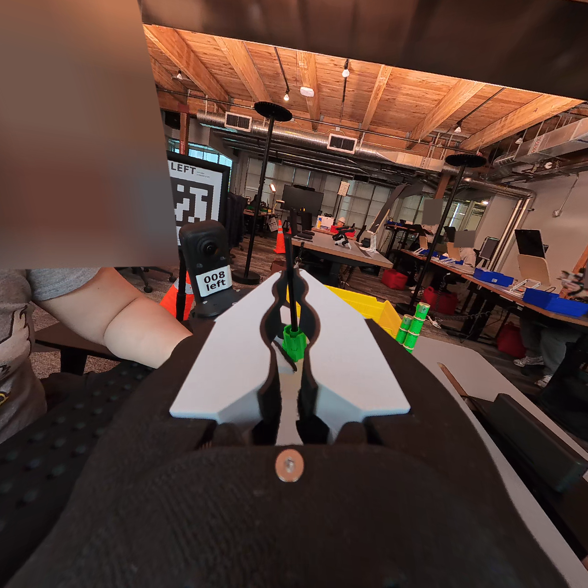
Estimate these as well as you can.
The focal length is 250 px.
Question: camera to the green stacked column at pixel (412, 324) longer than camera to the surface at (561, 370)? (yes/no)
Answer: No

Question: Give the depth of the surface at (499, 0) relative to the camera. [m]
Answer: 2.011 m

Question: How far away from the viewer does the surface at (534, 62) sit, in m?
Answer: 2.094 m

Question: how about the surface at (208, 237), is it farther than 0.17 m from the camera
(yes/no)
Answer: Yes

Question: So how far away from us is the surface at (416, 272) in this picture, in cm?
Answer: 460.8 cm

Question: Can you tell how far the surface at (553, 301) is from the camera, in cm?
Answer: 166.7 cm

